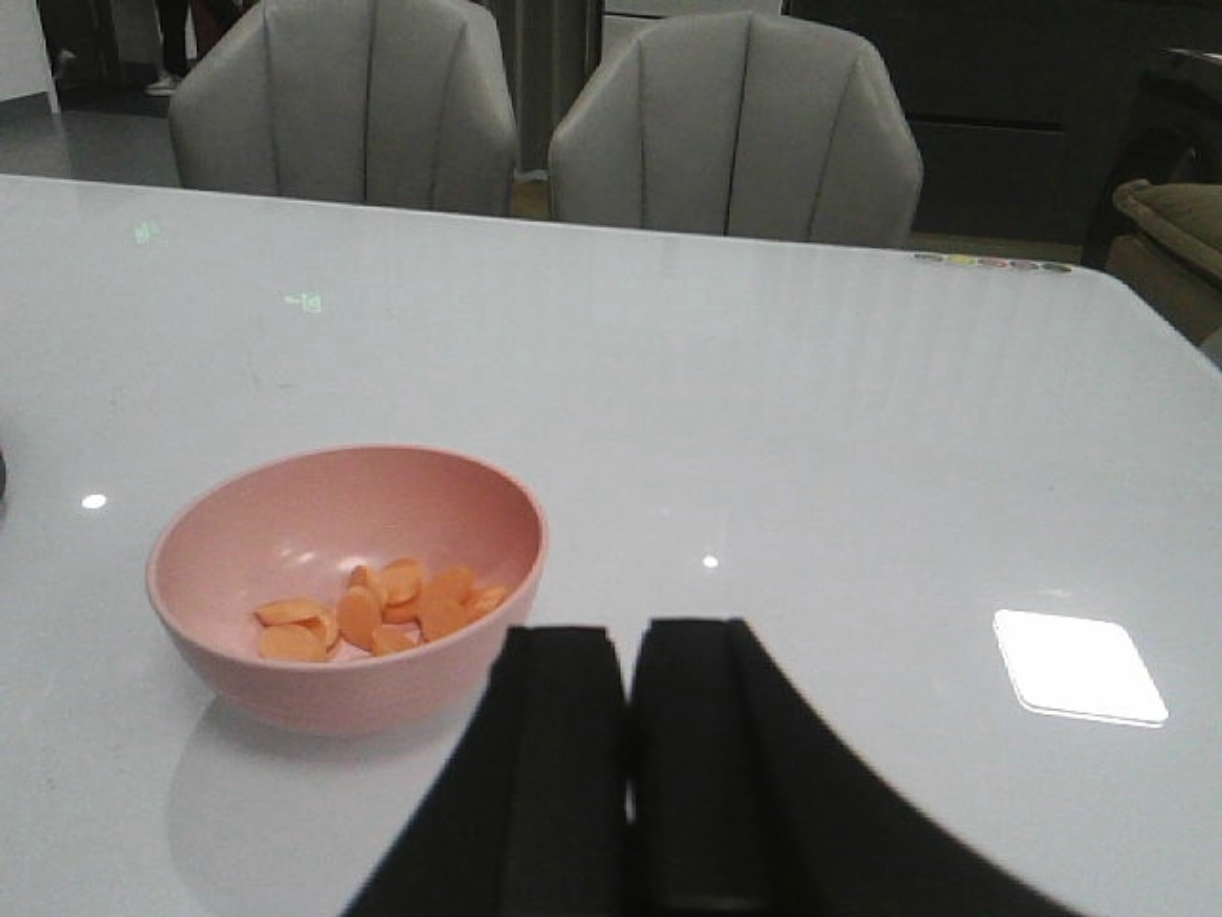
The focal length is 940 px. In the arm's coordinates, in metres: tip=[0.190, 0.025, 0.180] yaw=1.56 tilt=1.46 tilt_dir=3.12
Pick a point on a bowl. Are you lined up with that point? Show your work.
Bowl: pixel (287, 526)
Going straight down, the gripper lands at: (630, 694)
Error right in the picture: about -0.130 m
Error up in the picture: about 0.231 m
Picture right, in the arm's axes = (cos(yaw), sin(yaw)) = (cos(1.56), sin(1.56)) = (0.011, 1.000)
Picture up, in the arm's axes = (-sin(yaw), cos(yaw)) = (-1.000, 0.011)
Move = error right * picture right + error up * picture up = -0.130 * (0.011, 1.000) + 0.231 * (-1.000, 0.011) = (-0.232, -0.127) m
New position = tip + move = (0.190, 0.025) + (-0.232, -0.127) = (-0.042, -0.102) m
Distance to move = sqrt((-0.232)^2 + (-0.127)^2) = 0.264 m
Lined up (within 0.02 m)? 0.264 >= 0.02, so no
